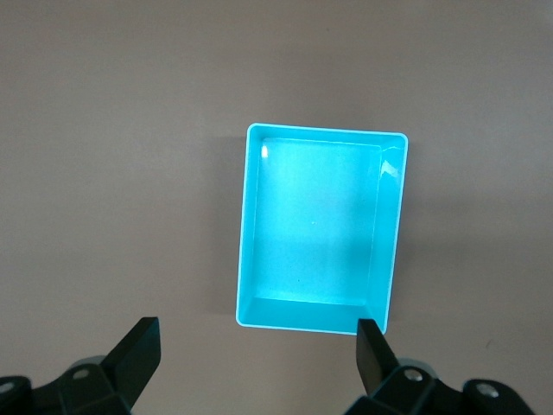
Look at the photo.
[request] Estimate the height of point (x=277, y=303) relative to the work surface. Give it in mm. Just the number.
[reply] 17
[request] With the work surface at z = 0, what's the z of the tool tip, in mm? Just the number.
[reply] 458
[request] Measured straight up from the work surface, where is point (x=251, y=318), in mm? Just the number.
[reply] 80
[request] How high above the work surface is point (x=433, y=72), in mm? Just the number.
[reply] 0
